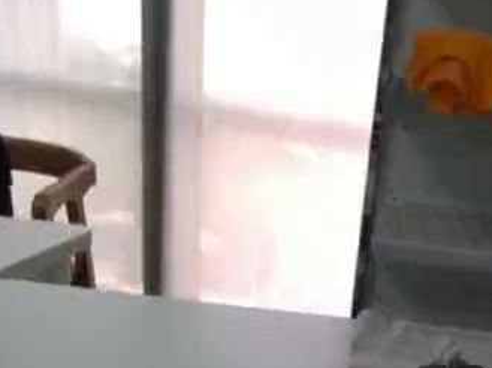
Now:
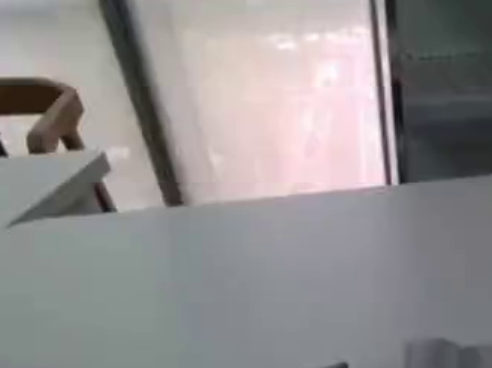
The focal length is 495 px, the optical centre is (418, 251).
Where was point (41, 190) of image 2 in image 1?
[22, 253]
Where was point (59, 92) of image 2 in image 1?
[79, 162]
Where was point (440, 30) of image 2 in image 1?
[428, 182]
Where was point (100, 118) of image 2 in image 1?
[110, 190]
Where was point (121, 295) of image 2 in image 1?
[50, 359]
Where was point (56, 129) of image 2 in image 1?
[64, 193]
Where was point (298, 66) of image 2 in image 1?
[300, 184]
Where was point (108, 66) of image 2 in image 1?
[132, 149]
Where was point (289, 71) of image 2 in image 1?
[291, 186]
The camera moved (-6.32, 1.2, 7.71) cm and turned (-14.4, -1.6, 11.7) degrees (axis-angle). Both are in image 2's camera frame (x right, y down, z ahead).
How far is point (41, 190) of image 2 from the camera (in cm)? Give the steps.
In image 1: (22, 253)
Lens distortion: too large to triangulate
Depth by eye ≈ 46.7 cm
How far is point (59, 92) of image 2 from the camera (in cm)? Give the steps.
In image 1: (79, 162)
Lens distortion: too large to triangulate
Depth by eye ≈ 122.6 cm
